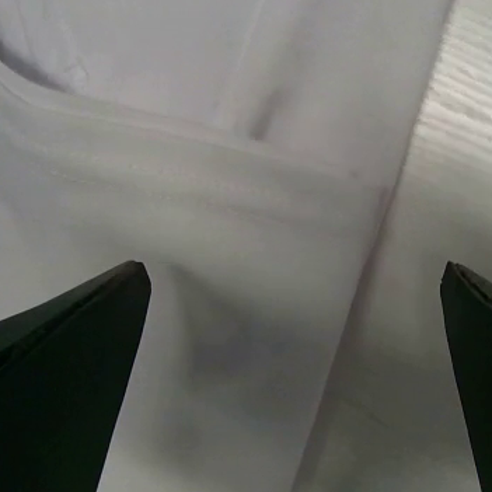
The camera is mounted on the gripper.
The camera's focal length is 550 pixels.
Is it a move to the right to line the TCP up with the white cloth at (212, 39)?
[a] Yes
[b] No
[b] No
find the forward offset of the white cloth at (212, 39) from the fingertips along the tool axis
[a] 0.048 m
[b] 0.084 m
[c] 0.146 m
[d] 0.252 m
[b] 0.084 m
